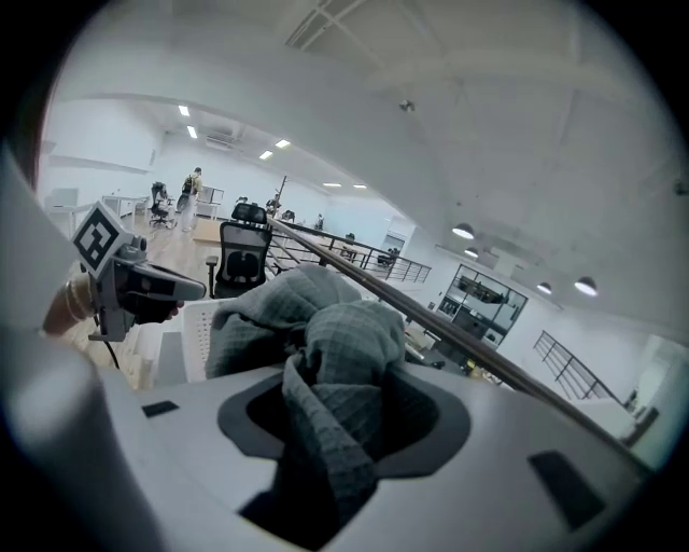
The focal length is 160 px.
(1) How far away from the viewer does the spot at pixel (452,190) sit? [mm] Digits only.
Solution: 3426
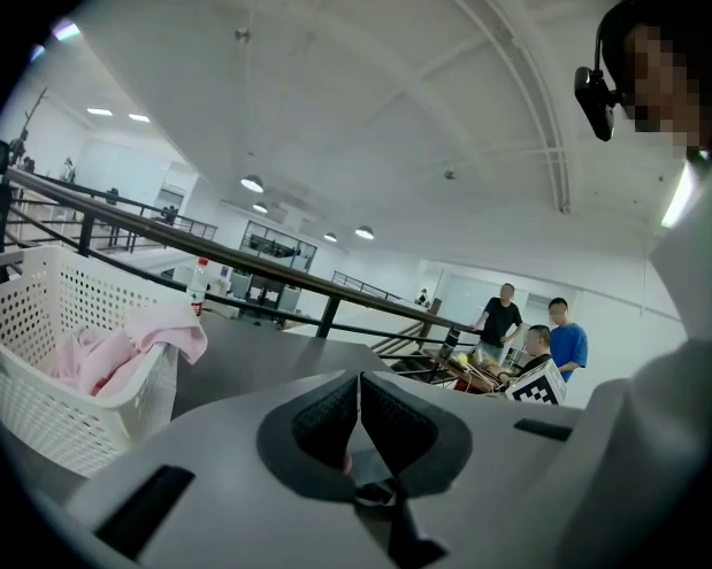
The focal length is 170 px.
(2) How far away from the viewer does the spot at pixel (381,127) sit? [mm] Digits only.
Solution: 2372
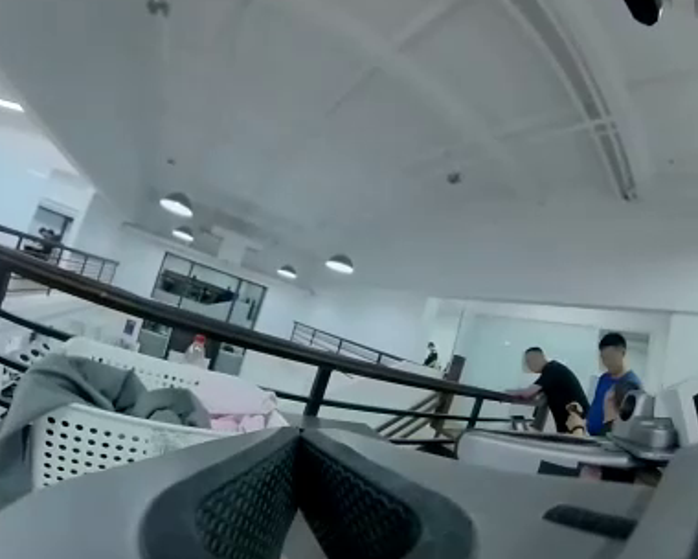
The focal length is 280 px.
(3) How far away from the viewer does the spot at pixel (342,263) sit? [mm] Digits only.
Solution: 5148
